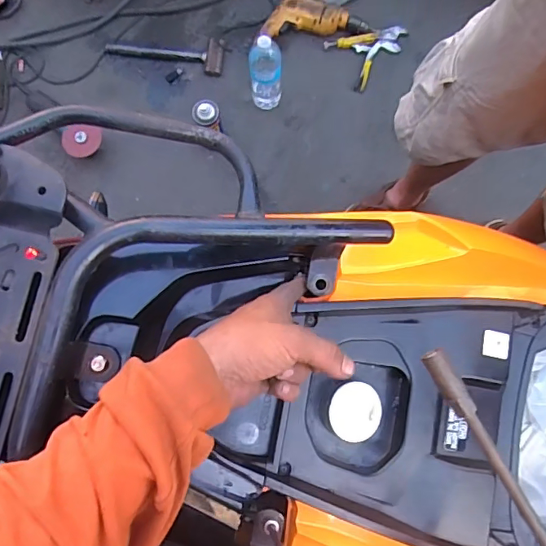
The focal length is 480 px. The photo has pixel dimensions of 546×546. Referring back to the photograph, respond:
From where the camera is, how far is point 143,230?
342 millimetres

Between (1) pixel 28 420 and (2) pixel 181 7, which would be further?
(2) pixel 181 7

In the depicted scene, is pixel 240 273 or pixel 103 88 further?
pixel 103 88

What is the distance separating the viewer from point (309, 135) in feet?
4.213

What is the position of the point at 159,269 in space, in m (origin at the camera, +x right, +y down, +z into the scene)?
(-0.092, -0.003, 0.389)

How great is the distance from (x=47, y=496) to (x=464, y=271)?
0.391 meters

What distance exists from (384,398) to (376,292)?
0.109 m

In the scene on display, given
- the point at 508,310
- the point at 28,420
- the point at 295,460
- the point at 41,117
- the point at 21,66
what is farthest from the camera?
the point at 21,66

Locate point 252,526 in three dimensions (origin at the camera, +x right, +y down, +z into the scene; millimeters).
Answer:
(-18, 214, 407)

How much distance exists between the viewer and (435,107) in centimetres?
70.5

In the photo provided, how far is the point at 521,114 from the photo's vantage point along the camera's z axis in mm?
629

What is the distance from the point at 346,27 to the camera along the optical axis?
4.107 feet

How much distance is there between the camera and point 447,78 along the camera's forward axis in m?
0.646

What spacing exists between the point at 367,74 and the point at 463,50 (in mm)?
702

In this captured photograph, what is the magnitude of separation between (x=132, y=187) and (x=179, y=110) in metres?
0.247

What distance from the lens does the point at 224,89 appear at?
4.173ft

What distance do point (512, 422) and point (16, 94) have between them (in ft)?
4.316

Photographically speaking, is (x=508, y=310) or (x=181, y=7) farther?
(x=181, y=7)

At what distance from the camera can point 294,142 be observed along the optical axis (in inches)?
50.59

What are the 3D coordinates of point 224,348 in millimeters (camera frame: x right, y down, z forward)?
(-32, 49, 312)

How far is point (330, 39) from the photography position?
4.120ft

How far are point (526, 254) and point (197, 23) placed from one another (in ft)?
3.672

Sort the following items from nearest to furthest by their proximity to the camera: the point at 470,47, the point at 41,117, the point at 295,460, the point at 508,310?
1. the point at 41,117
2. the point at 295,460
3. the point at 508,310
4. the point at 470,47
